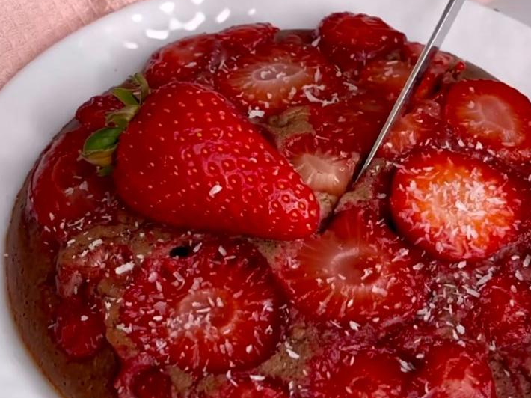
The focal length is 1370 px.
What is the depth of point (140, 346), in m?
0.332
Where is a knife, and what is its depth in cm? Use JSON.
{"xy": [435, 34], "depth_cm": 36.5}
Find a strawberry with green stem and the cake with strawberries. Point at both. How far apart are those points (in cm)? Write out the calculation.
Strawberry with green stem: at (199, 164), depth ≈ 33.1 cm
Cake with strawberries: at (309, 260), depth ≈ 33.9 cm
Difference in the image plane ≈ 3.5 cm
Depth difference = 33.9 - 33.1 = 0.8 cm
Total distance = √(difference in the image plane² + depth difference²) = √(3.5² + 0.8²) = 3.6 cm
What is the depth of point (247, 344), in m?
0.330
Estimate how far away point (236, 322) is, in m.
0.331
